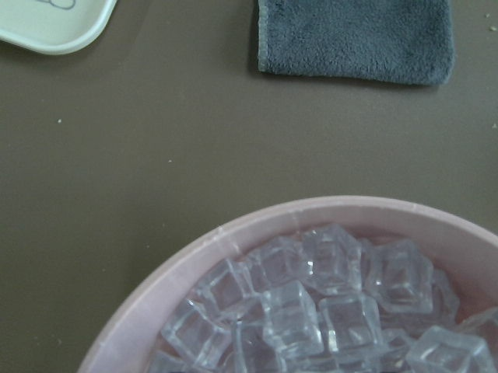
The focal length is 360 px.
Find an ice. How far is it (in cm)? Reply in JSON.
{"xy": [332, 252], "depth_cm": 15.7}
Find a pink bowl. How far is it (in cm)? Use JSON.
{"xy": [461, 248], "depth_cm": 13.3}
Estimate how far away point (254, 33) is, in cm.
24.0
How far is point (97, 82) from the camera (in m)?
0.23
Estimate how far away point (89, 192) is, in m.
0.22
